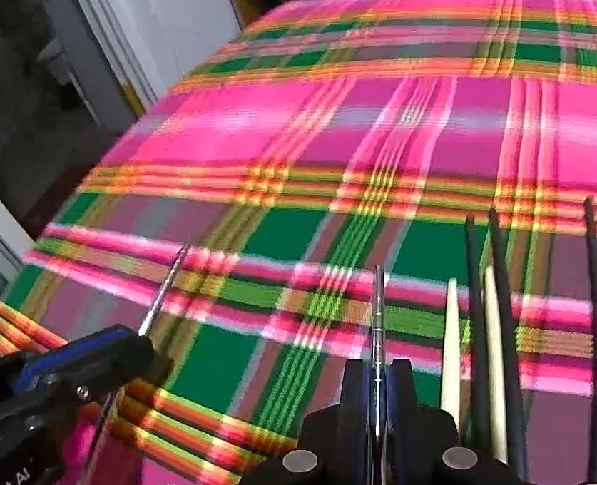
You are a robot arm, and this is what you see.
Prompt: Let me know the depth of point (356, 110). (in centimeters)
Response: The depth is 28.0 cm.

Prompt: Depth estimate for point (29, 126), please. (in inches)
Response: Approximately 104.3 in.

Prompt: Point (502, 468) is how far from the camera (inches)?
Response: I'd estimate 2.7 in.

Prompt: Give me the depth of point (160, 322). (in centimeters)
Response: Somewhere near 21.1 cm.

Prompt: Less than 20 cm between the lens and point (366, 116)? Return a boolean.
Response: False

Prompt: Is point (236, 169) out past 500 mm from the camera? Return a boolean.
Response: False

